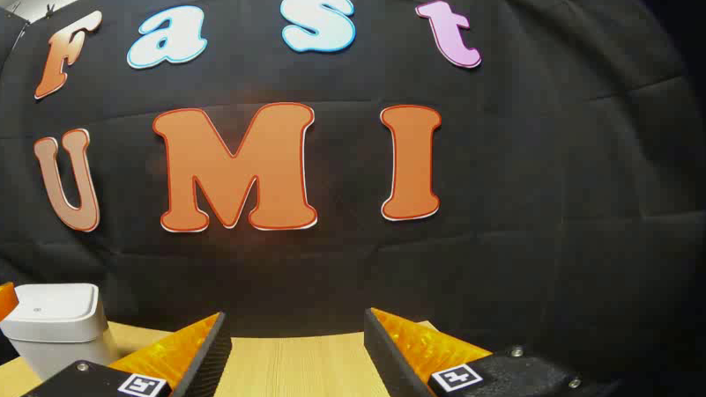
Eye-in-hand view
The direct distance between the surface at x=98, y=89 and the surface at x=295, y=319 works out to 33.4 inches.
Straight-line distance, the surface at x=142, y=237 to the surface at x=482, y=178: 35.1 inches.
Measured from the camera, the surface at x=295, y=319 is 25.3 inches away.
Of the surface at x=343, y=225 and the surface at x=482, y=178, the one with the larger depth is the surface at x=482, y=178.
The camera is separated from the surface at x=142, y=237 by 20.3 inches.
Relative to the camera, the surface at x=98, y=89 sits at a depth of 17.3 inches.
